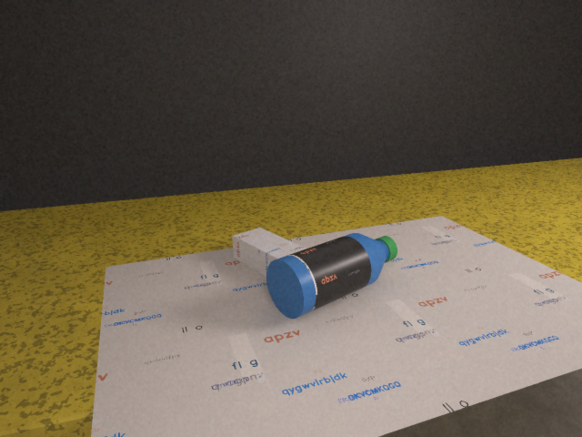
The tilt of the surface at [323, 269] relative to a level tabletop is 48°.
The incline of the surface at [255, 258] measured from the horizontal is 90°.
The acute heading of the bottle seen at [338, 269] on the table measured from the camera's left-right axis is 38°.
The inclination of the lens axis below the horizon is 20°.
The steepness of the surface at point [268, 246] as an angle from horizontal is 0°.
